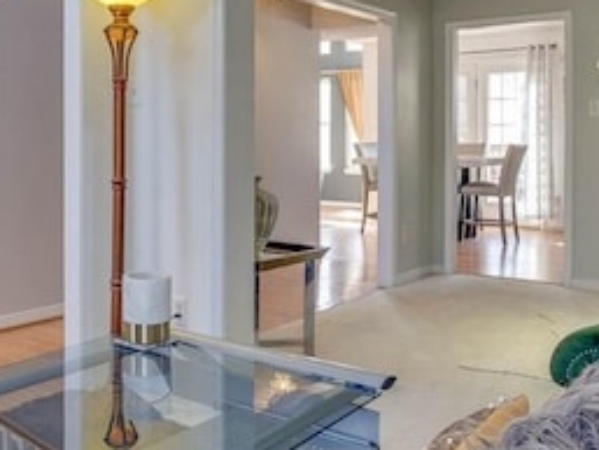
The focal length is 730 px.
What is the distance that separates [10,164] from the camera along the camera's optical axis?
14.1 ft

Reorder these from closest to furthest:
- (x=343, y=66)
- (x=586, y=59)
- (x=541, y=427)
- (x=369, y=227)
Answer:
(x=541, y=427)
(x=586, y=59)
(x=369, y=227)
(x=343, y=66)

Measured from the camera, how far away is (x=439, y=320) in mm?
4793

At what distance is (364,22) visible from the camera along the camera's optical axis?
660cm

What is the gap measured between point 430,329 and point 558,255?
3.15 metres

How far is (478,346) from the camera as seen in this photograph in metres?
4.25

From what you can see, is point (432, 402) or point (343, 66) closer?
point (432, 402)

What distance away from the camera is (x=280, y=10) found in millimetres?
6227

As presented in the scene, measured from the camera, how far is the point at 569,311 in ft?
16.7

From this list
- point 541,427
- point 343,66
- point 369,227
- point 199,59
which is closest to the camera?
point 541,427

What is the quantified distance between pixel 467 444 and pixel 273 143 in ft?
17.5

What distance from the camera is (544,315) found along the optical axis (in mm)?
4965

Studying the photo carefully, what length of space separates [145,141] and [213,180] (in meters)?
0.41

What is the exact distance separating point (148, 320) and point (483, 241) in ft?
20.9

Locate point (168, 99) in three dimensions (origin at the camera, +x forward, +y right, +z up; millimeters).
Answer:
(3119, -575, 553)

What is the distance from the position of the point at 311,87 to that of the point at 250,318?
3.88m

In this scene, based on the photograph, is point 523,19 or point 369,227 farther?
point 369,227

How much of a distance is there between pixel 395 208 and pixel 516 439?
4.87 meters

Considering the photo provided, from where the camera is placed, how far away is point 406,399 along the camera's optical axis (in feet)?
11.1

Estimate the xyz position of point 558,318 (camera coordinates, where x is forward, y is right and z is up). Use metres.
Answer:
(4.92, 1.59, -0.55)

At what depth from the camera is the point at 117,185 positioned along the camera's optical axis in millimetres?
2915

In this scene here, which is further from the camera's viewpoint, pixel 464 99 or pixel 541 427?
pixel 464 99

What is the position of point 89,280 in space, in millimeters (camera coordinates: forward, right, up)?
(3151, -919, -239)
